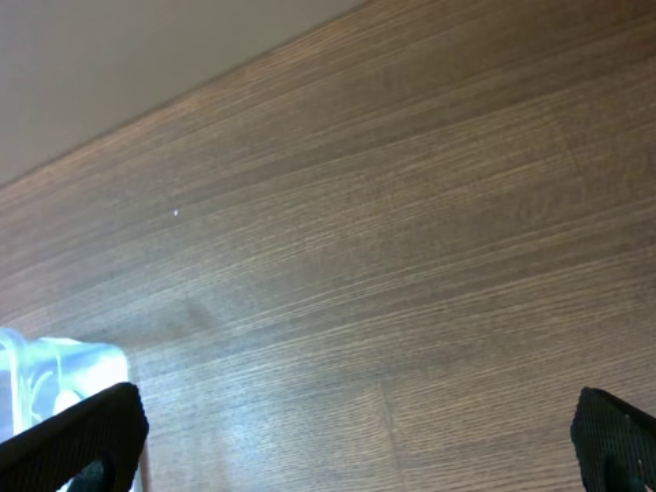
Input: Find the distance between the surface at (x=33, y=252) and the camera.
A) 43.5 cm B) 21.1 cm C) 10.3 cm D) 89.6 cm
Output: A
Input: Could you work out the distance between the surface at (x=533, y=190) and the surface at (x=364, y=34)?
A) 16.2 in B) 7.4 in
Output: B
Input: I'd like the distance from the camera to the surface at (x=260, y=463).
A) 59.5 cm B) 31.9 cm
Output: B
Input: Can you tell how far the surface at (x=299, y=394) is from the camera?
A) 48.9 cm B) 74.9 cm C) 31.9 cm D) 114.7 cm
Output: C
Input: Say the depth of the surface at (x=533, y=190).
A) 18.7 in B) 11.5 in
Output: B
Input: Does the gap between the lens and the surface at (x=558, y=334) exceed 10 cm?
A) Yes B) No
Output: A
